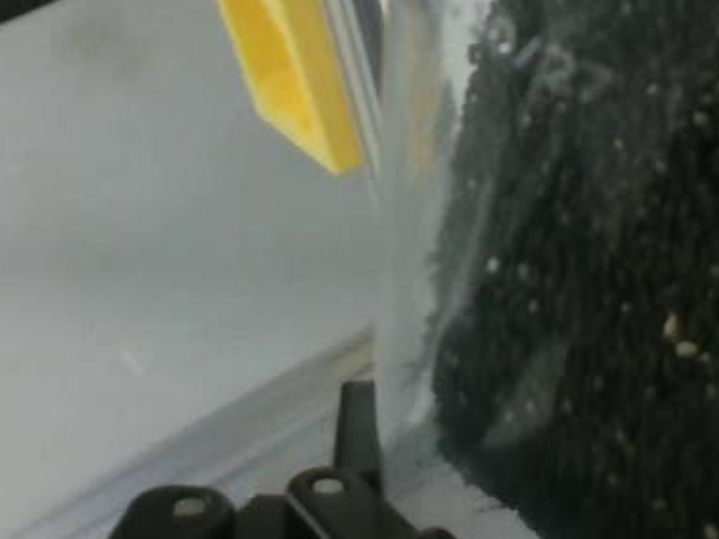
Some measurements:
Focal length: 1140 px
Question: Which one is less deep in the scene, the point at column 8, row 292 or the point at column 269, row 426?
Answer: point at column 269, row 426

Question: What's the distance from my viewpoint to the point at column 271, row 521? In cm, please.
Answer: 13.4

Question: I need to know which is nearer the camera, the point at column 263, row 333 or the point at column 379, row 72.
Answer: point at column 379, row 72

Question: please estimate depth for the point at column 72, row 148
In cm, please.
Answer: 102.0

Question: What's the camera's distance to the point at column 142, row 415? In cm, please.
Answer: 76.9

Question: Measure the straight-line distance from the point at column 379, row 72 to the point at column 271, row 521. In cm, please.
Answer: 50.0

